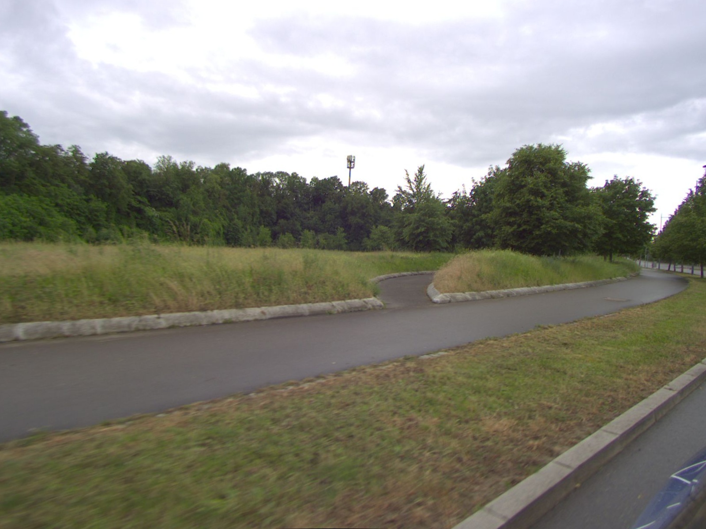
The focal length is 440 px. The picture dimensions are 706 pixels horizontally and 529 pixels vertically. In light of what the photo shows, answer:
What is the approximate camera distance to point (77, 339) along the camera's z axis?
20.6ft

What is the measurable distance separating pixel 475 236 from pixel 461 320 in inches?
1390

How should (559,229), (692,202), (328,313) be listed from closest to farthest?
(328,313) < (559,229) < (692,202)

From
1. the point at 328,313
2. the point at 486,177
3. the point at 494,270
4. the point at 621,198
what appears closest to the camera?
the point at 328,313

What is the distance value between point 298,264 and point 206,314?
10.9ft

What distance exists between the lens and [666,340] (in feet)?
26.6

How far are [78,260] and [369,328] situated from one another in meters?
5.72

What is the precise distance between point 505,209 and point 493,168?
751 inches

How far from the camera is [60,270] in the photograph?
298 inches

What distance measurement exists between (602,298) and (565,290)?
2812 millimetres

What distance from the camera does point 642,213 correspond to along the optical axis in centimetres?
4278

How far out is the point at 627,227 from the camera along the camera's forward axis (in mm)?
41702

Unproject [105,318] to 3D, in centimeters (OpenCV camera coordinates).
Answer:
(-408, 86, 704)

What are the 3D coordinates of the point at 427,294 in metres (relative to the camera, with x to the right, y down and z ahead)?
(2.54, 1.00, 15.23)

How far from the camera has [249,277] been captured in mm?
9342

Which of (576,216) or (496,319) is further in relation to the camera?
(576,216)

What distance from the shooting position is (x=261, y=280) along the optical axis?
9434mm

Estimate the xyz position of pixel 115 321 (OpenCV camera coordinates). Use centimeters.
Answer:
(-391, 90, 706)

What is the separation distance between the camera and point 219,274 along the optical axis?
9105 mm

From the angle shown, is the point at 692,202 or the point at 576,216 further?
the point at 692,202

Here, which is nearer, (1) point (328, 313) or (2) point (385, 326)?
(2) point (385, 326)

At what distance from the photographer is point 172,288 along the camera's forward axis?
322 inches

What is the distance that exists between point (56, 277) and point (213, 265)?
2859mm
